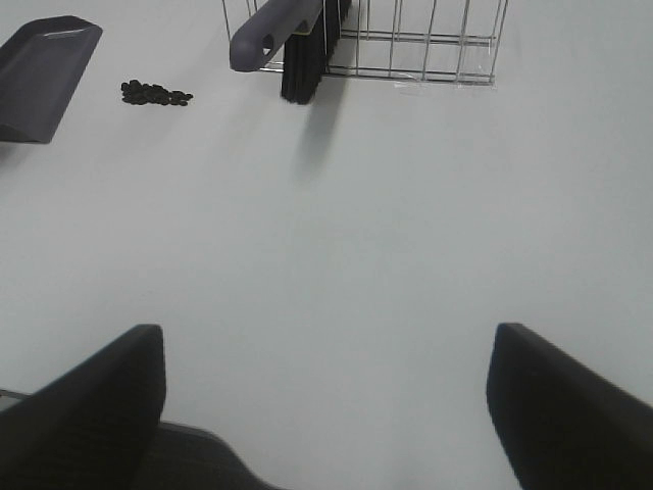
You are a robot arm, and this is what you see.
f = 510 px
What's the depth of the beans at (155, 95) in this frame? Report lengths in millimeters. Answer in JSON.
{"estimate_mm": 562}
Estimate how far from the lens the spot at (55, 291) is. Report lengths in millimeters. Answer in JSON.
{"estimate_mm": 408}
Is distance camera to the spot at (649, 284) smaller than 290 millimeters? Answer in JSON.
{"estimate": false}
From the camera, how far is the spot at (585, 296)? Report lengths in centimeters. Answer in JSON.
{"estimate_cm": 38.8}
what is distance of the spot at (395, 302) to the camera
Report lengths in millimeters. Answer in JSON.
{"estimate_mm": 390}
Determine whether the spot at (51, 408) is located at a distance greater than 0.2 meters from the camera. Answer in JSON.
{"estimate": false}
